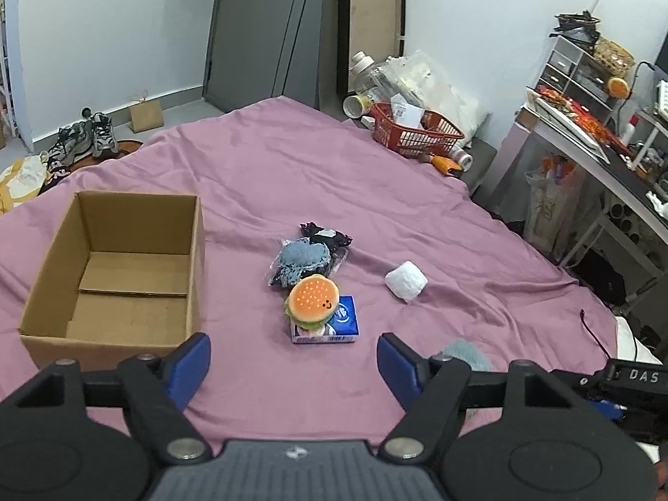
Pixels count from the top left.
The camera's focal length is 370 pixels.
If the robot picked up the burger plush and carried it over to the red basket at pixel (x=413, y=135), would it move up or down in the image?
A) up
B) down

A)

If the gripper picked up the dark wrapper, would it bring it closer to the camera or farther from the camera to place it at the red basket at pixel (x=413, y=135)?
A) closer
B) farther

B)

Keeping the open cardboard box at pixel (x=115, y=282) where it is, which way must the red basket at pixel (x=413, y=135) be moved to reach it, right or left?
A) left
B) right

A)

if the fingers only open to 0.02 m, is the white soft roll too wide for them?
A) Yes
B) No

A)

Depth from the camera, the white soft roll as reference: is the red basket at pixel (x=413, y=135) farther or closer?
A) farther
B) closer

A)

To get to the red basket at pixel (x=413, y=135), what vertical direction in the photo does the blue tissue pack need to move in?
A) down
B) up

B)

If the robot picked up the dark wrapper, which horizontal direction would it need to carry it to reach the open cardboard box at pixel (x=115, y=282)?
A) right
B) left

B)

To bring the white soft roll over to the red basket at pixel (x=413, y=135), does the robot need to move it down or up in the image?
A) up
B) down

A)

